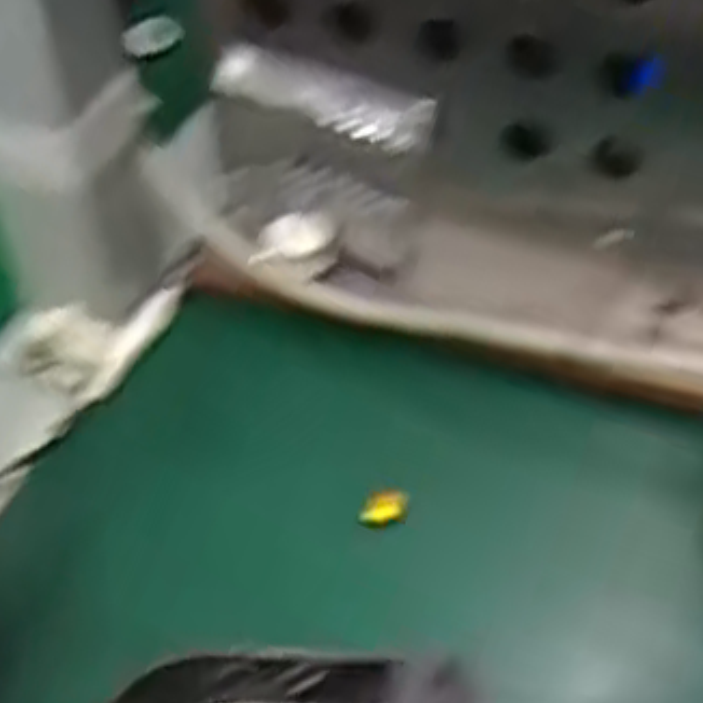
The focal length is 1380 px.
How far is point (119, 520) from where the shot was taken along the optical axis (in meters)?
0.446

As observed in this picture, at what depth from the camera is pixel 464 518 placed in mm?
444

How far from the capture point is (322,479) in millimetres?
442

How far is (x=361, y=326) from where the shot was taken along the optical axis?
0.483 metres

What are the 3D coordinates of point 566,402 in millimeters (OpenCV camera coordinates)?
(73, 17, 467)

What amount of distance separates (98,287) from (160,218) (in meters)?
0.040

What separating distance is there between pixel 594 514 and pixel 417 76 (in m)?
0.154

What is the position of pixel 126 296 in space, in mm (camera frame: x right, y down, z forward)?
(-86, -20, 541)

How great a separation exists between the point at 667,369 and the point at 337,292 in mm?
118

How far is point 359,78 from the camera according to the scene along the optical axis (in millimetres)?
471

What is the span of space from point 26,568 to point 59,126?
14.0 centimetres

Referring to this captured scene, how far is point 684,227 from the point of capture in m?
0.491

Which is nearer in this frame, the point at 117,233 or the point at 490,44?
the point at 490,44

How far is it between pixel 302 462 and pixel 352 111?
120 millimetres

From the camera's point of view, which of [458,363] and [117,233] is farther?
[117,233]

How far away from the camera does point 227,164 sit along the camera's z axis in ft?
1.728

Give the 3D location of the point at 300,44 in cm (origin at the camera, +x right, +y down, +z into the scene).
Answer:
(-1.6, -10.0, 47.4)

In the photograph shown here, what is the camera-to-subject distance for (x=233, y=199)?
0.530 m

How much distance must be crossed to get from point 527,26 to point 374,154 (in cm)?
7.0

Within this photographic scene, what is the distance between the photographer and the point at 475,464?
0.452m
